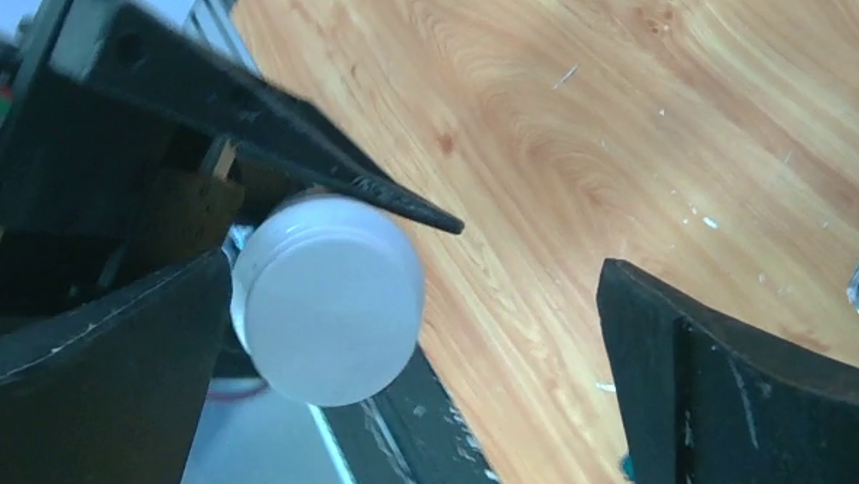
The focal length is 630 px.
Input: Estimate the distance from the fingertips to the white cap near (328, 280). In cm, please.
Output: It's 2.0 centimeters.
